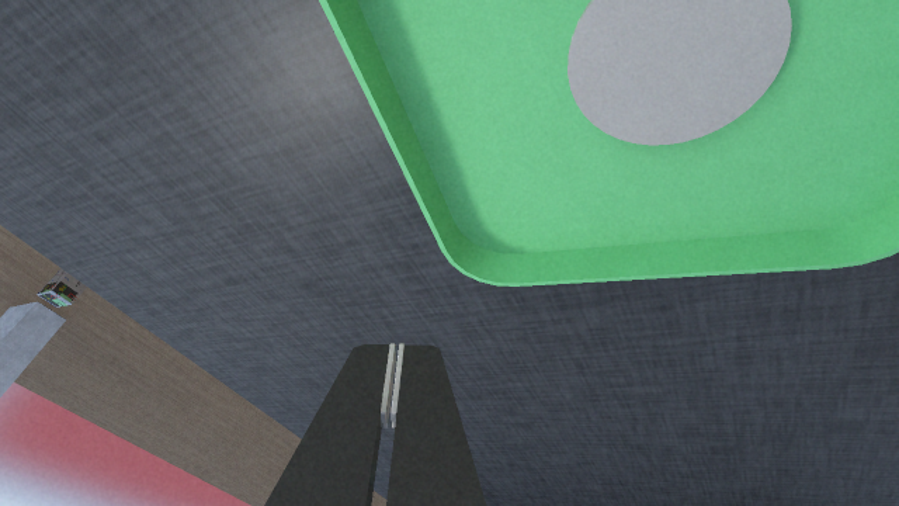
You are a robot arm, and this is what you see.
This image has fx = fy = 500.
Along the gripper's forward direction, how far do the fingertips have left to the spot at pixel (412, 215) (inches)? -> 8.3 inches
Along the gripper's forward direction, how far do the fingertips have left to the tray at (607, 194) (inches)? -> 6.9 inches
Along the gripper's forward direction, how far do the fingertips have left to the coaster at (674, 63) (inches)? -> 5.8 inches
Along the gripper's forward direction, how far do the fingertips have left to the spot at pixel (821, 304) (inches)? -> 6.7 inches
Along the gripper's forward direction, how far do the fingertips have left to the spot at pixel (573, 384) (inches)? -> 9.3 inches
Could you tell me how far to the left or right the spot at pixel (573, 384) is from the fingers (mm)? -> Right 123 millimetres
